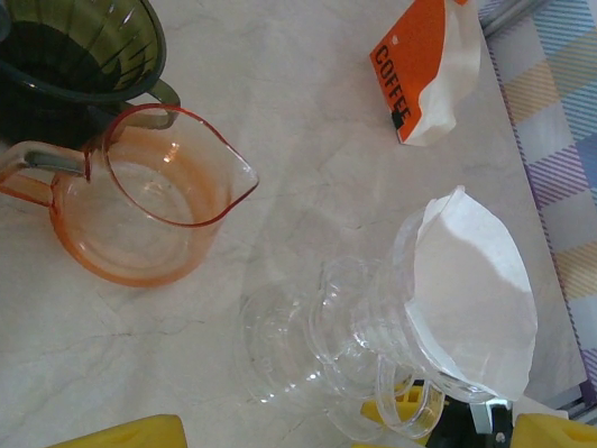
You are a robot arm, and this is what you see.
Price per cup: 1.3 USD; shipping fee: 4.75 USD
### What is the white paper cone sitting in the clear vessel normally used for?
Filtering coffee

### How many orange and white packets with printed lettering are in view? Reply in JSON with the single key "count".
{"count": 1}

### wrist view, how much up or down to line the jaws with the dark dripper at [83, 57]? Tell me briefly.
Target offset 7.3 centimetres up.

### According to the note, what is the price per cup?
1.3 USD

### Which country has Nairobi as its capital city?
Nairobi is the capital of Kenya.

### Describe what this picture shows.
Coffee-making items, including a clear vessel lined with white paper, a see-through orange-pink jug, a dark green ribbed vessel and an orange and white packet, sit on a pale marbled surface with yellow gripper parts at the bottom edge.

